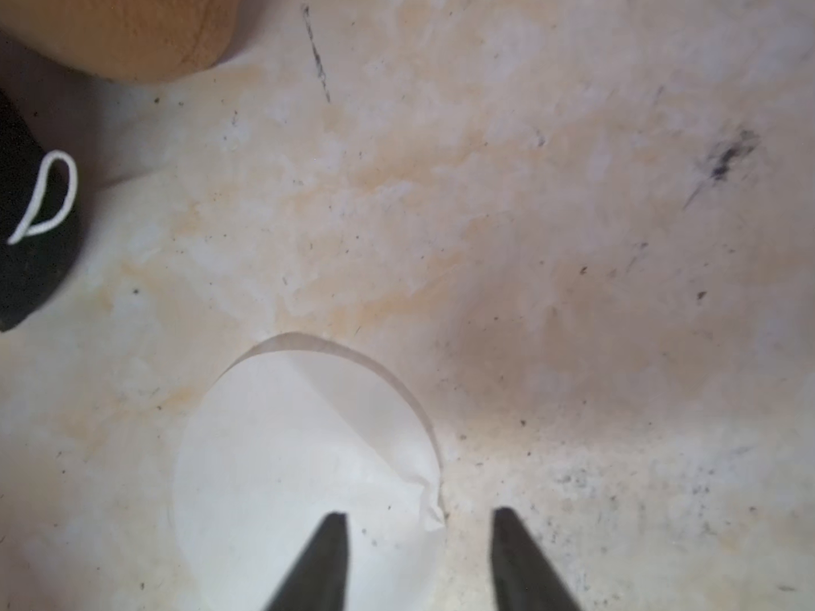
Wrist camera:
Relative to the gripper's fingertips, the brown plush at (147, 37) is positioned 3.7 in to the left, 4.4 in up and 3.7 in forward.
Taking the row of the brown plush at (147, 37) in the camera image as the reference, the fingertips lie below it.
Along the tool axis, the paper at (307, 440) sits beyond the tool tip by 2.5 in.
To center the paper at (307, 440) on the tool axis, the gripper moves 1.9 in to the left and 1.0 in down.
